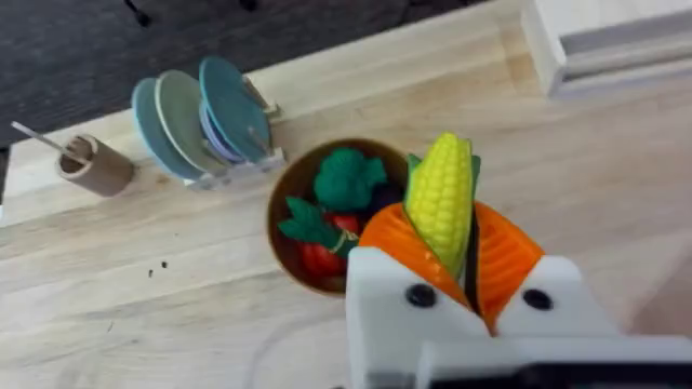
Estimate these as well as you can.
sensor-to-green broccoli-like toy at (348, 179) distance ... 326 millimetres.
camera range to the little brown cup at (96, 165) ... 463 millimetres.
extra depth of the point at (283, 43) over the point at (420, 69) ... 1240 millimetres.
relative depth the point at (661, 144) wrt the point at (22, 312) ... -88 millimetres.
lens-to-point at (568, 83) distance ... 417 millimetres.
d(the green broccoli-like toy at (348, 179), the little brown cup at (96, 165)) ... 325 millimetres.
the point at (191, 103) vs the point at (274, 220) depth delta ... 87 millimetres.
